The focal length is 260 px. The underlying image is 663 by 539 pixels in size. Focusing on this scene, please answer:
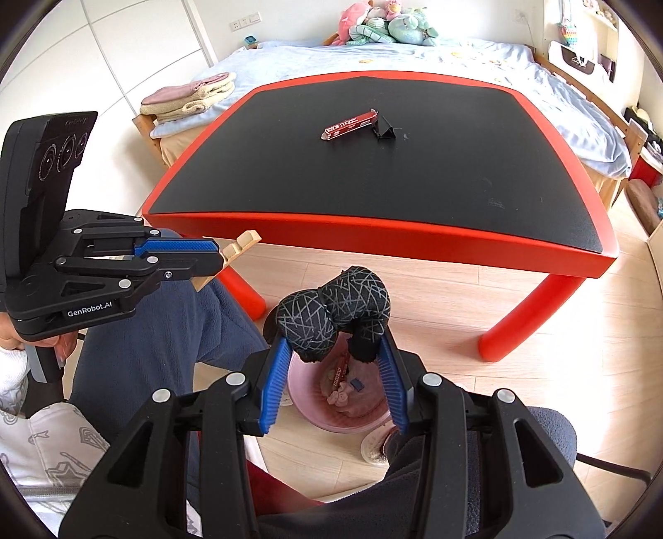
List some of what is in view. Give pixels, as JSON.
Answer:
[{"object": "pink bin", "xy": [332, 414]}]

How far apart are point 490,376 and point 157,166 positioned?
6.445 feet

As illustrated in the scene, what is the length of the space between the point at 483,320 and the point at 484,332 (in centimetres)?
3.4

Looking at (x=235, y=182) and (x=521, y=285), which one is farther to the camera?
(x=521, y=285)

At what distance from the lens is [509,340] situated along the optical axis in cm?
42.8

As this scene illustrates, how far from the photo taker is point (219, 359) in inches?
13.83

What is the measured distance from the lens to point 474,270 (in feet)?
2.232

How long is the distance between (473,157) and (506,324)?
1.184ft

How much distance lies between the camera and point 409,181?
0.254 meters

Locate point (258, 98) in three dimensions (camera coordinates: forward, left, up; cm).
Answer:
(51.0, 17.8, 42.1)

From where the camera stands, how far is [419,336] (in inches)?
24.42

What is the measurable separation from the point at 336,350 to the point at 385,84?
0.608 m

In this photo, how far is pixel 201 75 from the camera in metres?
0.855

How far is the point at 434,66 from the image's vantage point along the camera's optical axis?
0.660 m

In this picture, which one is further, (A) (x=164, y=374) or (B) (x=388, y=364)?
(A) (x=164, y=374)

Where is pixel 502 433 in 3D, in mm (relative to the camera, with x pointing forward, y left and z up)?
(48, -48, -46)

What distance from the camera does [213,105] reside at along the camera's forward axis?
70.2 cm

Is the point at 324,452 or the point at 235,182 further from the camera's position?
the point at 324,452
